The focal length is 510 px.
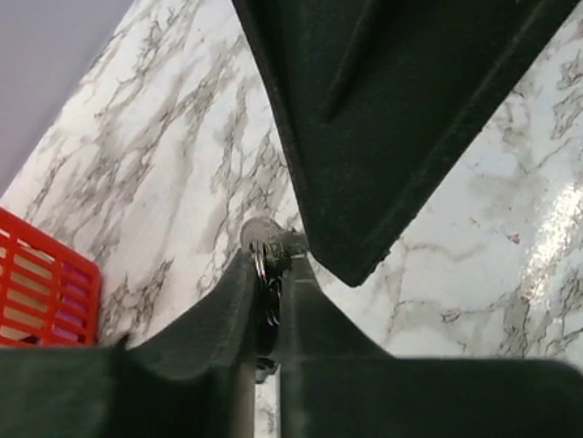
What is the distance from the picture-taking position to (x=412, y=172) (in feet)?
0.298

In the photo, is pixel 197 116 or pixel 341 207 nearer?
pixel 341 207

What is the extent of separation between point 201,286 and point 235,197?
0.287 ft

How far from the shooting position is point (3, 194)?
2.232 feet

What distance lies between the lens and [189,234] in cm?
49.2

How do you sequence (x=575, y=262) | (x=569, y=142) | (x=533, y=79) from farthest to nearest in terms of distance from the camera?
(x=533, y=79) → (x=569, y=142) → (x=575, y=262)

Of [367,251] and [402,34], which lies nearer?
[402,34]

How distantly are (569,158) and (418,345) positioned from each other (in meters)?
0.167

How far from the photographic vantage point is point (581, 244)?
0.328m

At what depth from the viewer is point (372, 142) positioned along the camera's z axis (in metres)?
0.093

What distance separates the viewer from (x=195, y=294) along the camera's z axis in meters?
0.461

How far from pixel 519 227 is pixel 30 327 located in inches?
15.12

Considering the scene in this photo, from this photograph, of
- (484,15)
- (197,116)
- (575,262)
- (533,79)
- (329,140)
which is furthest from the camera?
(197,116)

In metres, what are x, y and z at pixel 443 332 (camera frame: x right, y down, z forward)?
(0.103, 0.076, 0.349)

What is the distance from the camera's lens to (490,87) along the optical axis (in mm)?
74

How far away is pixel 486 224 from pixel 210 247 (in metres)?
0.241

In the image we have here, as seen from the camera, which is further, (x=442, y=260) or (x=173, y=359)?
(x=442, y=260)

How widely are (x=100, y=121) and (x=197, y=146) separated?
0.179 meters

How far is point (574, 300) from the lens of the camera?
0.318 metres

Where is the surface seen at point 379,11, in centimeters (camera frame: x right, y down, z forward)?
(1.4, -3.3, 7.9)

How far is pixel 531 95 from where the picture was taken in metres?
0.380

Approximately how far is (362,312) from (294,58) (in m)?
0.309

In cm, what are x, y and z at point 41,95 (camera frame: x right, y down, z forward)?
(-33.4, -16.5, 67.7)
